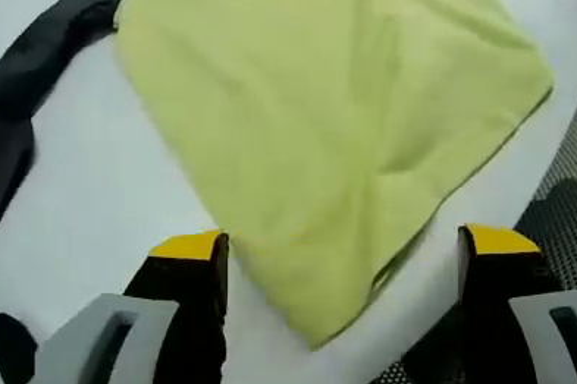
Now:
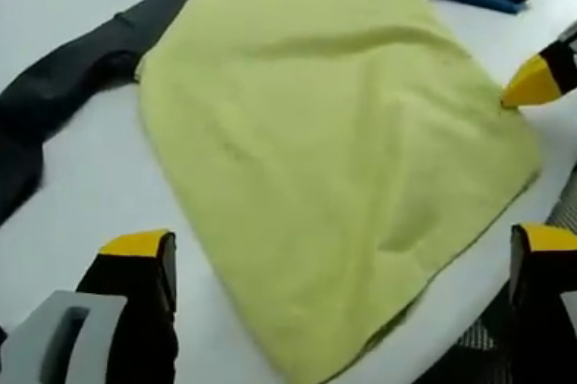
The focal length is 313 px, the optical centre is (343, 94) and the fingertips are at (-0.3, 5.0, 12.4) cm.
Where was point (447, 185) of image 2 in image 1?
[452, 99]
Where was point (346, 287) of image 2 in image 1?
[353, 221]
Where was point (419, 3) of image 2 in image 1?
out of view
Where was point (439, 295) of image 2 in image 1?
[451, 222]
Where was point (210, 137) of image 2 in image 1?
[196, 73]
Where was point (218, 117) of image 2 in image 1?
[203, 51]
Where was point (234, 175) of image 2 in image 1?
[225, 111]
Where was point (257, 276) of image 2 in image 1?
[257, 219]
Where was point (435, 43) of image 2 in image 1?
out of view
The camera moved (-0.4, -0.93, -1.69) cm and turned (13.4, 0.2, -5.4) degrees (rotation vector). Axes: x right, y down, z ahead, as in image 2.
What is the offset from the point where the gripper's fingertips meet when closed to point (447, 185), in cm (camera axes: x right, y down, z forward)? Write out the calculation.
Match in image 1: (452, 99)
Lens distortion: small
Without the rotation = (452, 99) rotated by (-13.4, -0.2, 5.4) degrees = (450, 184)
Shift in x = 450 - 447 = 3 px, too small to triangulate
Estimated depth ≈ 18.7 cm
Right of the camera ≈ 6.7 cm
Down from the camera ≈ 5.9 cm
Offset = (right, down, depth) - fingertips = (6.7, 5.9, 18.7) - (-0.3, 5.0, 12.4) = (7.0, 0.9, 6.3) cm
Is that point where the fingertips would close? no
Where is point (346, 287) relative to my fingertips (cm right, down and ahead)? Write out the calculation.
Match in image 1: (353, 221)
Lens distortion: too large to triangulate
Estimated depth ≈ 13.6 cm
Right of the camera ≈ 0.2 cm
Down from the camera ≈ 9.8 cm
Offset = (right, down, depth) - fingertips = (0.2, 9.8, 13.6) - (-0.3, 5.0, 12.4) = (0.5, 4.8, 1.2) cm
Is that point where the fingertips would close? no
